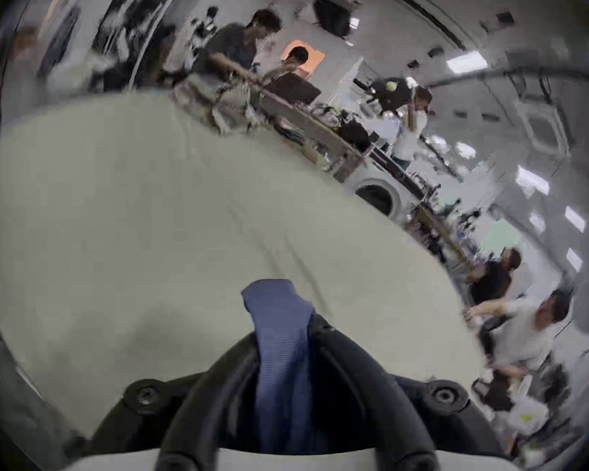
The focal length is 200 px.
Point (310, 209) appears at a camera distance of 562 mm.
Point (415, 290) appears at a camera distance of 603 mm.
Point (336, 344) appears at a camera distance of 76 mm.
Point (364, 143) appears at a camera distance of 1297 mm.
Point (196, 287) appears at a camera distance of 229 mm.
Point (184, 333) appears at a camera distance of 182 mm.
The estimated depth of point (313, 278) from the camera is 362 mm.
